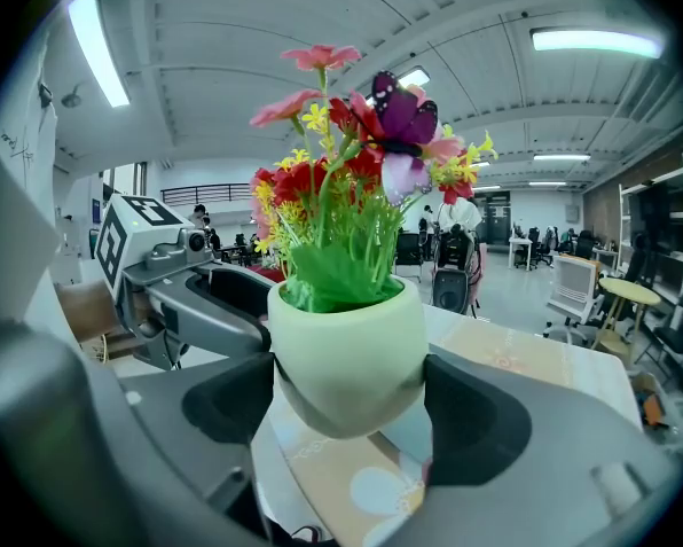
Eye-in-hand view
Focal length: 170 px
- nearer of point (430, 328) and point (400, 242): point (430, 328)
- point (280, 272) vs point (458, 329) closest: point (458, 329)
- depth to point (280, 426) (centimetres): 22.6
- point (453, 328) camera range (centimetres): 44.8
